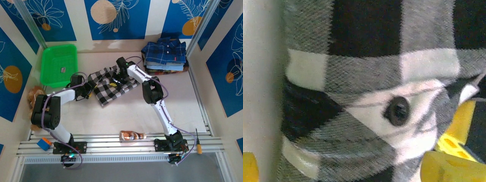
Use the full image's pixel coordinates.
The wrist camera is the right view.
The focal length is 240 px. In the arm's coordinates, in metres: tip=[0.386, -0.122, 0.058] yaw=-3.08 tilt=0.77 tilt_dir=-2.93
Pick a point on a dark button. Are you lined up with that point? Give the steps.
Dark button: pixel (398, 110)
Where the gripper would land, going straight down: (338, 164)
Gap right in the image ≈ 0.023 m
Gap up in the image ≈ 0.018 m
Image right, in the arm's axes = (cos(yaw), sin(yaw)) = (cos(-3.08), sin(-3.08)) = (-0.998, -0.062)
Image up, in the arm's axes = (-sin(yaw), cos(yaw)) = (0.062, -0.998)
Move = gap right × image right + gap up × image up = 0.023 × (-0.998, -0.062) + 0.018 × (0.062, -0.998) = (-0.022, -0.019) m
Goal = tip + move = (0.386, -0.122) + (-0.022, -0.019) = (0.364, -0.141) m
Distance to move = √((-0.022)² + (-0.019)²) = 0.029 m
Lined up (within 0.02 m)? 0.029 ≥ 0.02, so no
